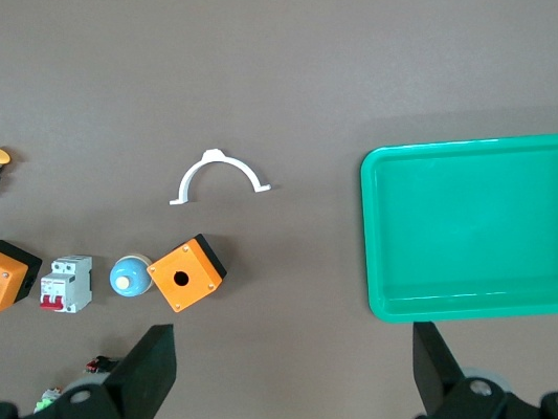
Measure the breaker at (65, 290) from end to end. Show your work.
Actual size ≈ 7.8 cm
Opposite edges: (65, 257), (65, 311)
Size in pixels = 311 - 257 = 54 px
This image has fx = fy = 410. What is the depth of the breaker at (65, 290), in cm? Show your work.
Distance = focal length * actual size / size in pixels = 410 * 7.8 / 54 = 59.2 cm
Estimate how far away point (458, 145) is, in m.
0.574
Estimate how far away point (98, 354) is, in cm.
65.6
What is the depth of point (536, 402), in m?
0.640
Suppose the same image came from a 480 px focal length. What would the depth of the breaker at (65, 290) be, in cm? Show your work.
Distance = focal length * actual size / size in pixels = 480 * 7.8 / 54 = 69.3 cm
